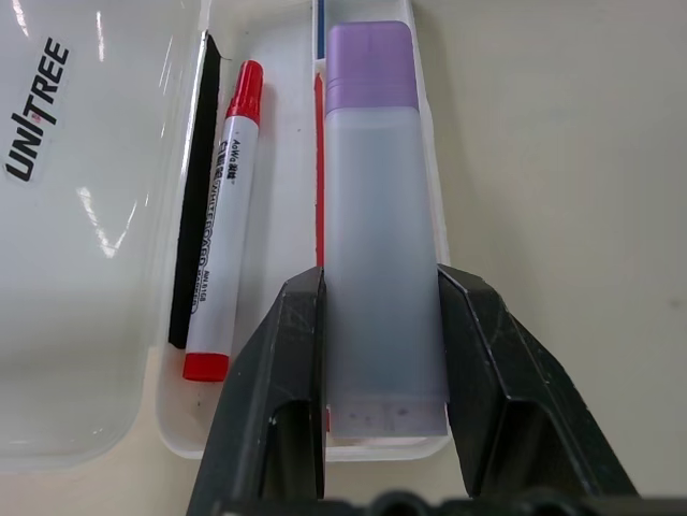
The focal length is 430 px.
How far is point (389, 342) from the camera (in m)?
0.09
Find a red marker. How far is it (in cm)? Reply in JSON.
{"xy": [213, 311], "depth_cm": 13.2}
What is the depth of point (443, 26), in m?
0.17
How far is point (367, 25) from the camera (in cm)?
11.2
